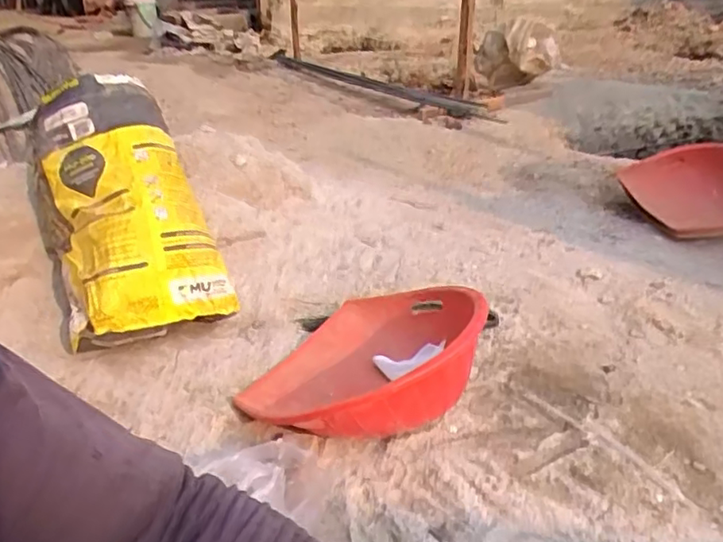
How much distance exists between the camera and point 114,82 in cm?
159.9

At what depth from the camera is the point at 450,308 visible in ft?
4.074

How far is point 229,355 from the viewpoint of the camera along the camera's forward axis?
1.370m

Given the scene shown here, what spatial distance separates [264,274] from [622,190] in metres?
1.261

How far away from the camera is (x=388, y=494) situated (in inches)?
39.13

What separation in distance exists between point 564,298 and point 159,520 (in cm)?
124.8

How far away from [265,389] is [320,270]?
1.718 feet

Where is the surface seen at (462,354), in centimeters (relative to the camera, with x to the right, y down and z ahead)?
(16.4, 13.6, 101.3)

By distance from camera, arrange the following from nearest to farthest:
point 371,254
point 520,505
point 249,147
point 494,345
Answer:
1. point 520,505
2. point 494,345
3. point 371,254
4. point 249,147

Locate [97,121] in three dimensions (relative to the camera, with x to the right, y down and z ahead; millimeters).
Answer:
(-668, -376, 1569)

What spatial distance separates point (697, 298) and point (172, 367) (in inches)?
49.14

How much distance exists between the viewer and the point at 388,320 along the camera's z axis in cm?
132.6

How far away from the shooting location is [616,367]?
119.5cm

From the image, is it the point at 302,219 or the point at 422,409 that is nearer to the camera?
the point at 422,409

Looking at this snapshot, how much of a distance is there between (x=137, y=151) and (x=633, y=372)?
1.180 metres

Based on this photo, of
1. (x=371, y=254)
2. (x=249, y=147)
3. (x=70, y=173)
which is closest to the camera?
(x=70, y=173)

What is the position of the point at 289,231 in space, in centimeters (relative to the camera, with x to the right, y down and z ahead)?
(-21.4, -11.7, 184.6)

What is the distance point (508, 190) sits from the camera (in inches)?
90.57

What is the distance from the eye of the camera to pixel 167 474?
0.373 meters

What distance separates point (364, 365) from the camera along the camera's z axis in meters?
1.260

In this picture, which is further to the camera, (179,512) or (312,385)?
(312,385)

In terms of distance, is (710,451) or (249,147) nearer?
(710,451)

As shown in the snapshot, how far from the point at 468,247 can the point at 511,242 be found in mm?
182
